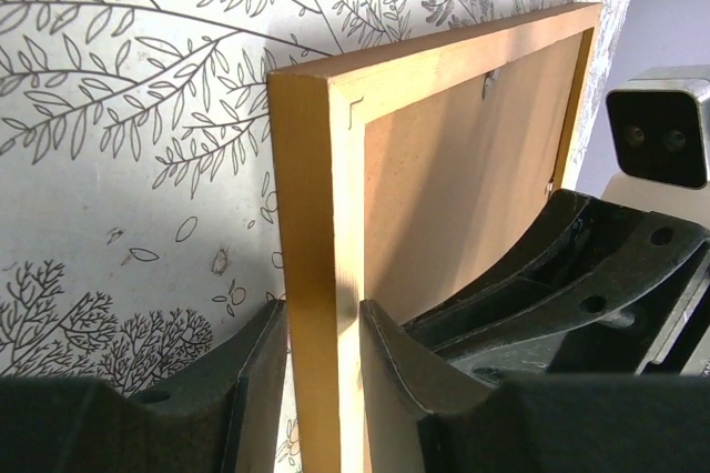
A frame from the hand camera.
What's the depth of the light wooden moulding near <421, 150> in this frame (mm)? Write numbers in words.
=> One hundred ninety-three millimetres
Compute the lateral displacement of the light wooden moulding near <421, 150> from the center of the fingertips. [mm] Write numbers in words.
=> Right thirty-nine millimetres
